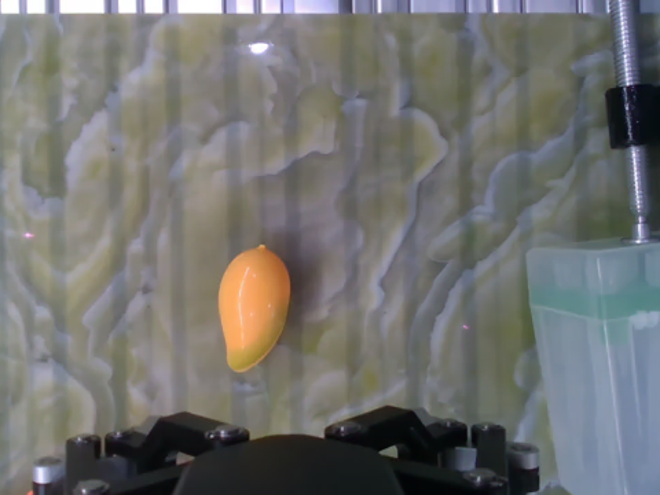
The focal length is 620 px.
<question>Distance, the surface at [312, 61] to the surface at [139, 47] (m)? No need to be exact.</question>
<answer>distance from the surface at [312, 61] to the surface at [139, 47] is roughly 0.12 meters</answer>
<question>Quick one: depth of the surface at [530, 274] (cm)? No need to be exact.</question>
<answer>From the viewpoint of this photo, the surface at [530, 274] is 43 centimeters away.</answer>
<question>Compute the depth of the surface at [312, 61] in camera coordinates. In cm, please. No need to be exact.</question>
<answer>From the viewpoint of this photo, the surface at [312, 61] is 42 centimeters away.</answer>
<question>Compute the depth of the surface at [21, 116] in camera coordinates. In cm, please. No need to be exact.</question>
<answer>In this image, the depth of the surface at [21, 116] is roughly 41 centimeters.</answer>
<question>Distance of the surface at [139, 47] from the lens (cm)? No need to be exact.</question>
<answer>Along the camera's viewing axis, the surface at [139, 47] is 42 centimeters out.</answer>
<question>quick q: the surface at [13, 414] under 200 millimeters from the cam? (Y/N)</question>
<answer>N</answer>
